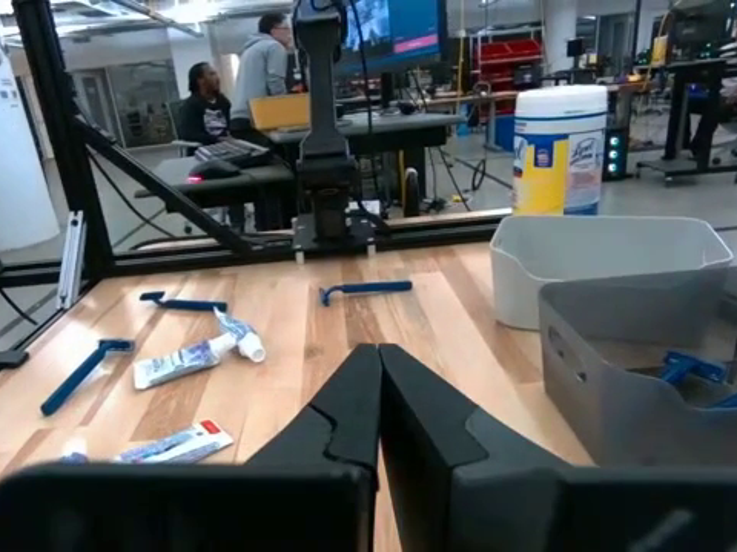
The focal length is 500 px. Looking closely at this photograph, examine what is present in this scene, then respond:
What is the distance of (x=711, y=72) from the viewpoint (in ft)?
12.625

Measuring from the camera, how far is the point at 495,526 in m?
0.048

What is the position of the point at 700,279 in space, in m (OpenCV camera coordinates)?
(0.263, 0.003, 0.414)

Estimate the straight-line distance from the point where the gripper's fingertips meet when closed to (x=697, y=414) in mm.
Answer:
259

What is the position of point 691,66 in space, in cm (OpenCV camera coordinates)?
(236.8, -154.2, 384.0)

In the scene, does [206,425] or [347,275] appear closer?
[206,425]

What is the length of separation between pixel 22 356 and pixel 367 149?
938 mm

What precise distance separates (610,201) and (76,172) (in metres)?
3.938

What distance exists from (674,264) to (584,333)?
8.16 inches

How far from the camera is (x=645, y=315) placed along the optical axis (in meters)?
0.418

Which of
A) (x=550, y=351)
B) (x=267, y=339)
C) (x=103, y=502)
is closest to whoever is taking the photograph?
(x=103, y=502)

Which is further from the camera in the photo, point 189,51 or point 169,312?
point 189,51

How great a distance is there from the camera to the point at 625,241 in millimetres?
567

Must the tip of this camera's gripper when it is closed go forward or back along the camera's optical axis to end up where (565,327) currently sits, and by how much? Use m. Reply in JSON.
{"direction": "forward", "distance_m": 0.235}

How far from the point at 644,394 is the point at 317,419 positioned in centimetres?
27.5

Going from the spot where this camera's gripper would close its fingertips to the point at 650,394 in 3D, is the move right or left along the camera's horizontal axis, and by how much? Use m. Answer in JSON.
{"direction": "right", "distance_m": 0.154}

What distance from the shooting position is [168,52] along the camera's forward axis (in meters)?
4.079

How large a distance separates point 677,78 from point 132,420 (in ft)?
15.337

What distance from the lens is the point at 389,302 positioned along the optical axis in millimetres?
587

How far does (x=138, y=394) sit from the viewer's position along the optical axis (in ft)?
1.425

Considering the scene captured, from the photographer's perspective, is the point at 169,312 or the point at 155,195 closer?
the point at 169,312

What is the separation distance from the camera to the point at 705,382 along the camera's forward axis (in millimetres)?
392

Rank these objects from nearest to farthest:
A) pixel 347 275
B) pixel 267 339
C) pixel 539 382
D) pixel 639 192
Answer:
pixel 539 382 → pixel 267 339 → pixel 347 275 → pixel 639 192

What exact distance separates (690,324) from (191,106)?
350.9 cm

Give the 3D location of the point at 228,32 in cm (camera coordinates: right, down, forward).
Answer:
(-118.9, -205.4, 412.5)

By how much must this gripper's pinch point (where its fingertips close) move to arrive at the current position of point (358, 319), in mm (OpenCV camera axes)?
(-14, 29, 444)

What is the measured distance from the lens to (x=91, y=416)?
407mm
